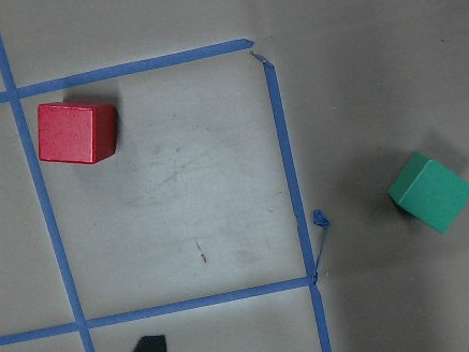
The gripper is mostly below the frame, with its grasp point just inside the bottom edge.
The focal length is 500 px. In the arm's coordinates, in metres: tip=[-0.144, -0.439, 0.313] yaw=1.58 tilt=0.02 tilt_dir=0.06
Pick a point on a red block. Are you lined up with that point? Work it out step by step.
Red block: at (77, 132)
Where the gripper would land: (298, 180)
Error right in the picture ≈ -0.188 m
Error up in the picture ≈ 0.054 m
Picture right, in the arm's axes = (cos(yaw), sin(yaw)) = (cos(1.58), sin(1.58)) = (-0.009, 1.000)
Picture up, in the arm's axes = (-sin(yaw), cos(yaw)) = (-1.000, -0.009)
Move = error right * picture right + error up * picture up = -0.188 * (-0.009, 1.000) + 0.054 * (-1.000, -0.009) = (-0.052, -0.188) m
Goal = tip + move = (-0.144, -0.439) + (-0.052, -0.188) = (-0.196, -0.627) m
Distance to move = sqrt((-0.052)^2 + (-0.188)^2) = 0.195 m
Lined up (within 0.02 m)? 0.195 >= 0.02, so no
